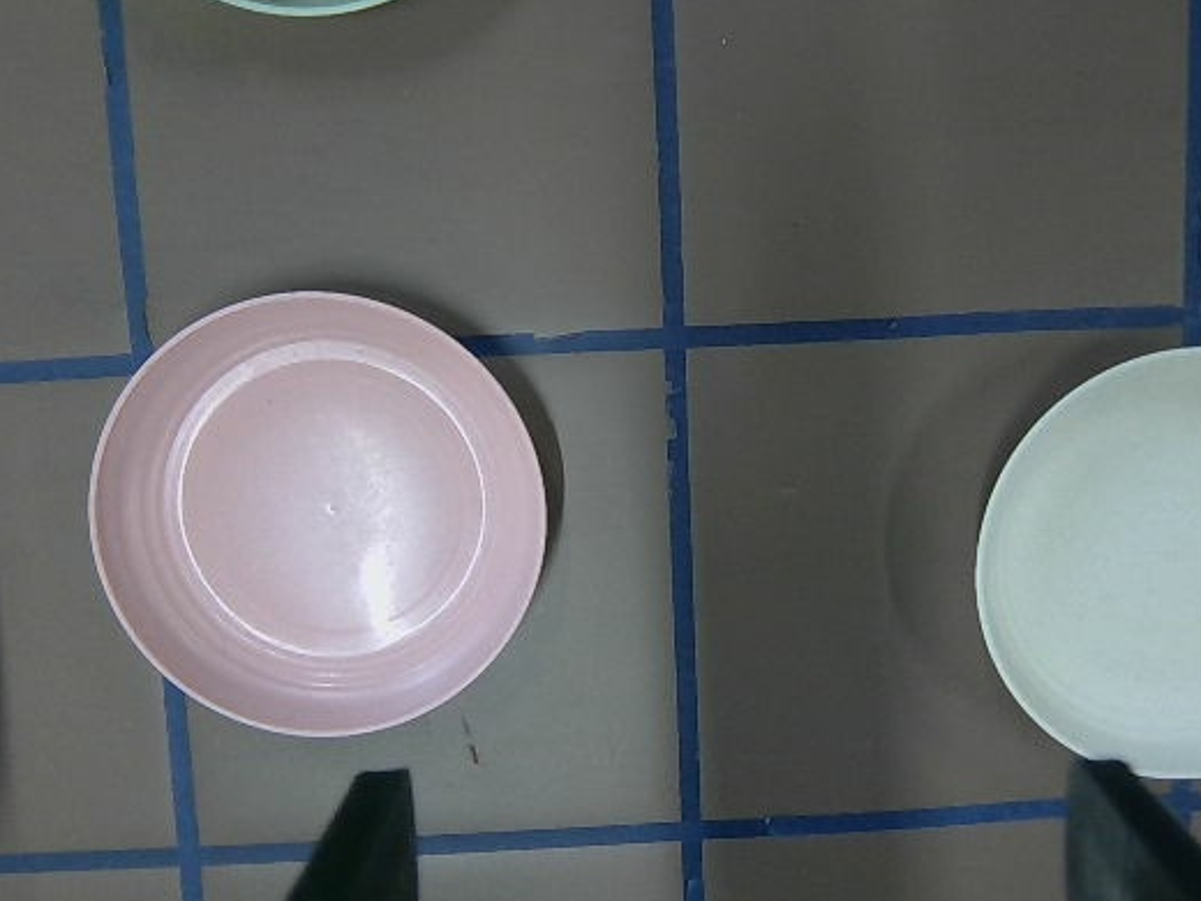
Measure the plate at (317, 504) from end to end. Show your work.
True size: about 20.1 cm
Edges: (91, 515), (543, 515)
Apparent size = 543 - 91 = 452 px
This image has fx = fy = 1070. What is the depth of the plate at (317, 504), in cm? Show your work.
Distance = focal length * true size / apparent size = 1070 * 20.1 / 452 = 47.6 cm
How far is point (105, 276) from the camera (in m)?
0.49
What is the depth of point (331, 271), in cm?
49.2
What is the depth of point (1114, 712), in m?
0.52
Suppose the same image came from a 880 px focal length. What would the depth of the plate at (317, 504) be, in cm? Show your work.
Distance = focal length * true size / apparent size = 880 * 20.1 / 452 = 39.1 cm
